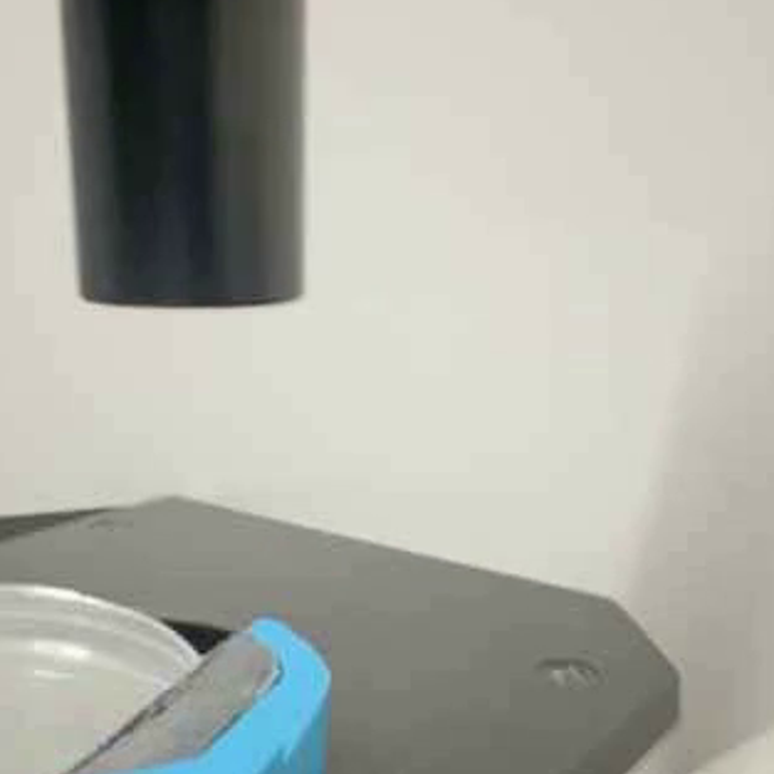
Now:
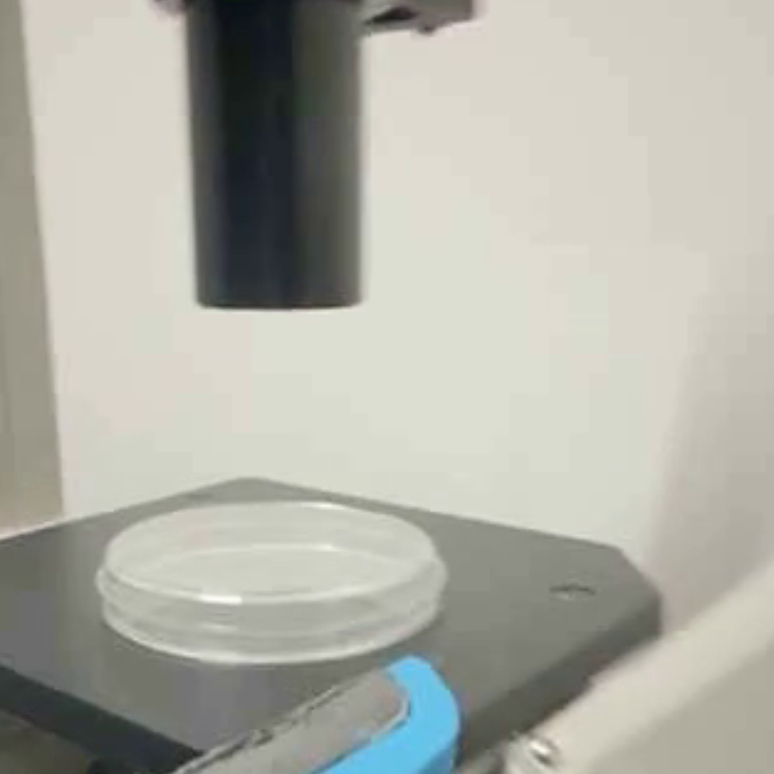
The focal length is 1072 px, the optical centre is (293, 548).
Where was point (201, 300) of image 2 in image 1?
[86, 295]
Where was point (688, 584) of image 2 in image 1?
[673, 617]
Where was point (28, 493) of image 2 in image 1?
out of view
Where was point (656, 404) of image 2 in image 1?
[639, 412]
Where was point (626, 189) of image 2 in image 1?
[608, 162]
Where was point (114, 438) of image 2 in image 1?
[28, 436]
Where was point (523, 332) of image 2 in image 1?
[486, 326]
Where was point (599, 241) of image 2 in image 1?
[576, 222]
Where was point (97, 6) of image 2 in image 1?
out of view
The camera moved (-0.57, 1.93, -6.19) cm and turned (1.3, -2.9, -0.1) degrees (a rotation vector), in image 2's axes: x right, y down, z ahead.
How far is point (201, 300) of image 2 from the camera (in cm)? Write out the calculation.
Match in image 1: (86, 295)
Lens distortion: small
Corrected for the turn = (86, 295) rotated by (-1.3, 2.9, 0.1) degrees = (143, 322)
Disparity in x = 143 − 201 = -58 px
Pixels from centre = 143 − 293 = -150 px
Depth = (focal length × move right − pixels from centre × move ahead) ÷ disparity = (1072 × (-0.57) − (-150) × (-6.19)) ÷ (-58) = (-611.04 − 928.5) ÷ (-58) = -1539.54 ÷ (-58) = 26.5 cm
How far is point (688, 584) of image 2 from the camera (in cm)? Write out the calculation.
Match in image 1: (673, 617)
Lens distortion: small
Corrected for the turn = (673, 617) rotated by (-1.3, 2.9, 0.1) degrees = (736, 644)
Disparity in y = 644 − 584 = 60 px
Pixels from centre = 644 − 548 = 96 px
Depth = (focal length × move down − pixels from centre × move ahead) ÷ disparity = (1072 × 1.93 − 96 × (-6.19)) ÷ 60 = (2068.96 − (-594.24)) ÷ 60 = 2663.2 ÷ 60 = 44.4 cm
